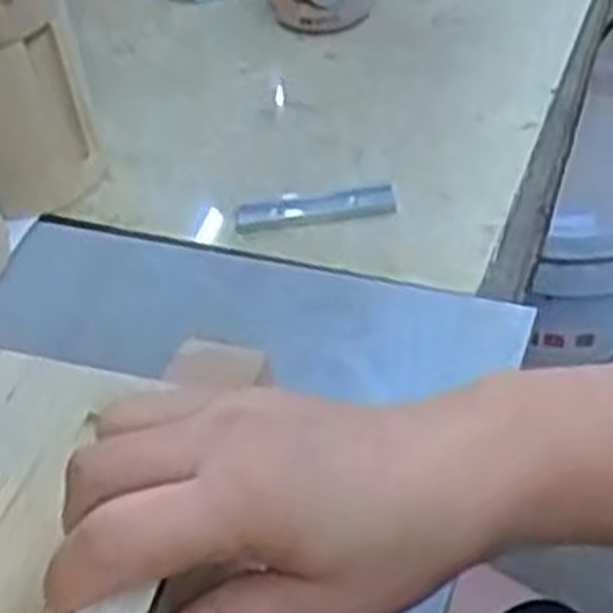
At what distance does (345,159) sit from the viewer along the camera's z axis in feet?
1.945

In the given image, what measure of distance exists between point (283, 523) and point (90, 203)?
33.8 centimetres

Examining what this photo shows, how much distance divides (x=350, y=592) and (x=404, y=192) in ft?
1.001

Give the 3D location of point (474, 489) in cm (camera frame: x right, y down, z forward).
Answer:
(4.3, 4.6, 28.6)

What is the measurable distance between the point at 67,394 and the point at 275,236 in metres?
0.142

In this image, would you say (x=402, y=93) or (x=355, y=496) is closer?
(x=355, y=496)

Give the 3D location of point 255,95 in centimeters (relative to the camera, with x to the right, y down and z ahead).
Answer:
(-2.9, -12.0, 64.0)

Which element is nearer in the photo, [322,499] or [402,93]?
[322,499]

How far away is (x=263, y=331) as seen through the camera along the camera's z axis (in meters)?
0.513

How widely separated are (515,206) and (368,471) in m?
0.313

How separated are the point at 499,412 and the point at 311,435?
2.00 inches

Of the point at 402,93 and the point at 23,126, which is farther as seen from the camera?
the point at 402,93

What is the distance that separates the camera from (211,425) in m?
0.300

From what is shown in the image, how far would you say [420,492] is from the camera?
0.284 m

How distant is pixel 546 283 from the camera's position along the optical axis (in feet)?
3.339

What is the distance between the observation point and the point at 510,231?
563 millimetres

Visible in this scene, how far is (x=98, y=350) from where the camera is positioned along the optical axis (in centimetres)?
52.6

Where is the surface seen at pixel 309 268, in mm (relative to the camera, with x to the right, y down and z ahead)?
(2, -18, 535)

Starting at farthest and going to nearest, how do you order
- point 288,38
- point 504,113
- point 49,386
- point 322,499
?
point 288,38
point 504,113
point 49,386
point 322,499

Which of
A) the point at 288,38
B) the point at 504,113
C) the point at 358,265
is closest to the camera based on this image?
the point at 358,265

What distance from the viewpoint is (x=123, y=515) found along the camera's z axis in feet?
0.923

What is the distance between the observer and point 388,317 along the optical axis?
1.679ft

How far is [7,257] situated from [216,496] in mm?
320
